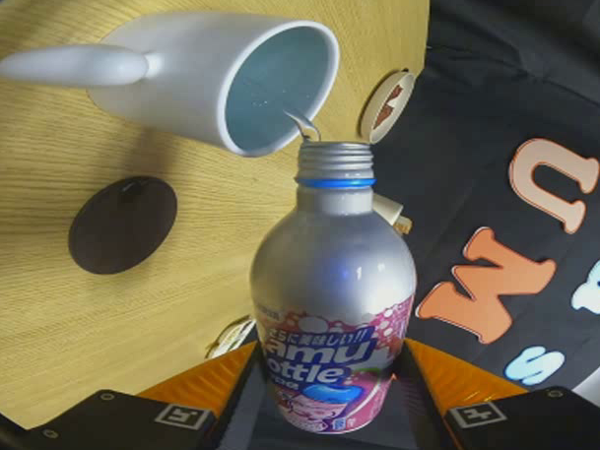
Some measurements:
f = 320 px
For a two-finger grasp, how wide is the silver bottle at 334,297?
I'd say 5.9 centimeters.

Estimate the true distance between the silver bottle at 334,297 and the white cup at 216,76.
~8.8 centimeters

